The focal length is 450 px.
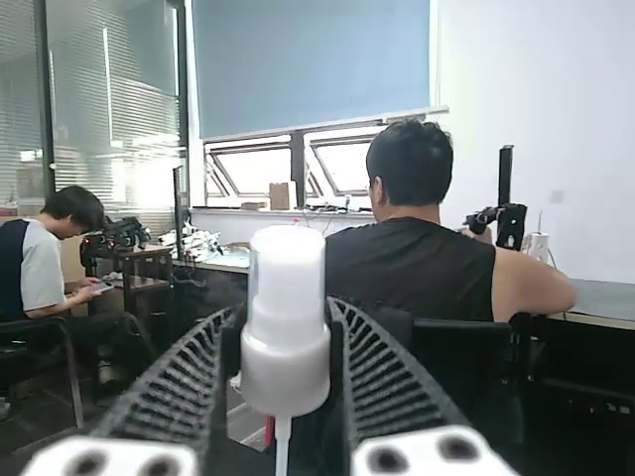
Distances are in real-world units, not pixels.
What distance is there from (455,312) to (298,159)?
6.936ft

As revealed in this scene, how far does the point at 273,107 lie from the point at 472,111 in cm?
118.5

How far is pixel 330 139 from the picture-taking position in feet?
8.649

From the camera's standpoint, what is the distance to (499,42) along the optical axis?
202.6cm

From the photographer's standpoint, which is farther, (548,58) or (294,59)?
(294,59)

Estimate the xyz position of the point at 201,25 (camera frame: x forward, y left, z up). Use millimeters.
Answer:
(3041, 735, 1390)

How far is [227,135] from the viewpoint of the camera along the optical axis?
9.796ft

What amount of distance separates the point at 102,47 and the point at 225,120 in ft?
2.831

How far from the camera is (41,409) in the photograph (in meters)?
1.916

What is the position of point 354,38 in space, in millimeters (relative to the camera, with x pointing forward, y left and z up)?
(2395, -230, 1028)

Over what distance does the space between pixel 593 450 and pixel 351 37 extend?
2097 mm

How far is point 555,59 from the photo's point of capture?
1912 mm

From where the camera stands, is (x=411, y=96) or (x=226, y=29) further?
(x=226, y=29)

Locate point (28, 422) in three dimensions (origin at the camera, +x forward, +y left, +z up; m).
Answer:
(1.801, 1.132, -0.764)

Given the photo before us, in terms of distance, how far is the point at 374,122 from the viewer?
7.760ft

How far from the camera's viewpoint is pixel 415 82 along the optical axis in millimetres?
2231

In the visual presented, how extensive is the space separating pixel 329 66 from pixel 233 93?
2.436 feet

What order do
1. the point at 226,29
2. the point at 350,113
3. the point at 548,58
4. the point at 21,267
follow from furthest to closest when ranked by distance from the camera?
the point at 226,29 → the point at 350,113 → the point at 548,58 → the point at 21,267

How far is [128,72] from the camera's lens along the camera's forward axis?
2.961 m

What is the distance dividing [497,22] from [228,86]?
165.0 centimetres

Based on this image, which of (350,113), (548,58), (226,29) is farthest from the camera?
(226,29)

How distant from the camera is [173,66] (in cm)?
319.3

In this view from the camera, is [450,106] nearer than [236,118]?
Yes
